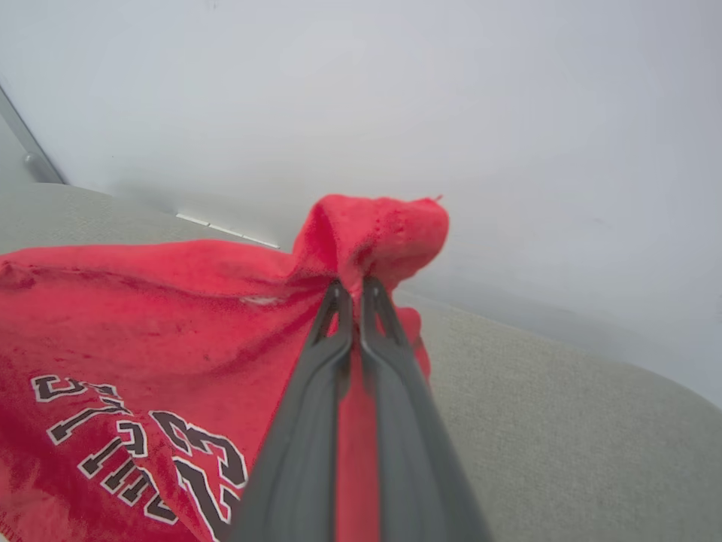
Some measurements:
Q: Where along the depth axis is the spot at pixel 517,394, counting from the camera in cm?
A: The depth is 37.4 cm.
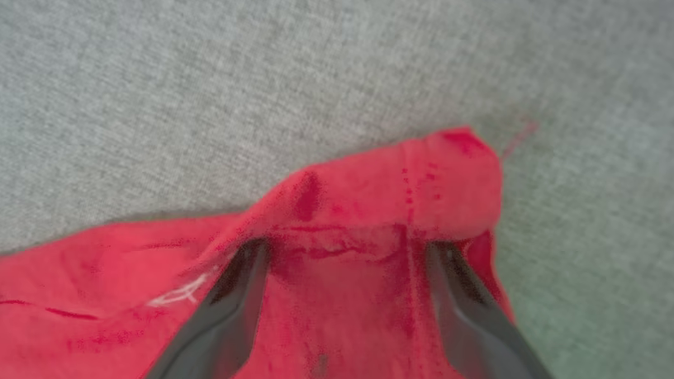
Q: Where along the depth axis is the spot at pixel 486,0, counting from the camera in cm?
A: The depth is 9.3 cm.
